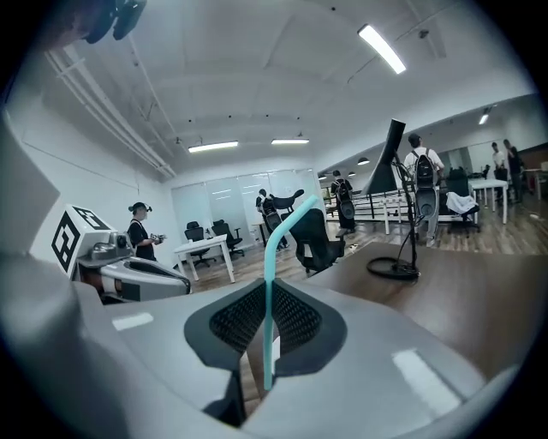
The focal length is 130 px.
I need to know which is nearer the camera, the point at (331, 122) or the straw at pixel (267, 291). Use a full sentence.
Out of the point at (331, 122) and the straw at pixel (267, 291), closest to the camera is the straw at pixel (267, 291).
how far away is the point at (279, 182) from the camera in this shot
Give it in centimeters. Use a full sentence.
The distance between the lens and the point at (279, 182) is 436.0 centimeters.
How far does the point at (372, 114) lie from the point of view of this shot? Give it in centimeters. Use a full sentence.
The distance between the lens and the point at (372, 114) is 219.7 centimeters.
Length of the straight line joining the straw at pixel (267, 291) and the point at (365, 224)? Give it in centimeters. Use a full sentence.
The direct distance between the straw at pixel (267, 291) and the point at (365, 224) works out to 435.5 centimeters.
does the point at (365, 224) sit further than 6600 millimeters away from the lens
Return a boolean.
false
